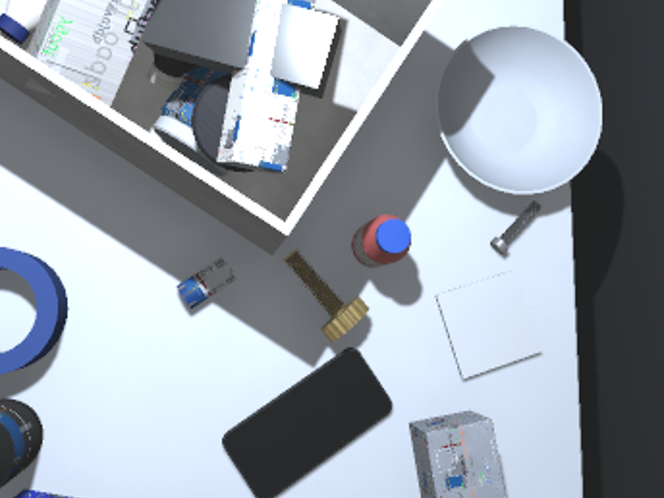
distance from camera to the phone at pixel (307,423) = 818 mm
distance from camera to the bolt at pixel (329,300) = 805 mm
distance from camera to the spot at pixel (387,49) = 860 mm
distance from camera to the spot at pixel (319,215) = 842 mm
distance from camera to the spot at pixel (585,342) = 1217 mm
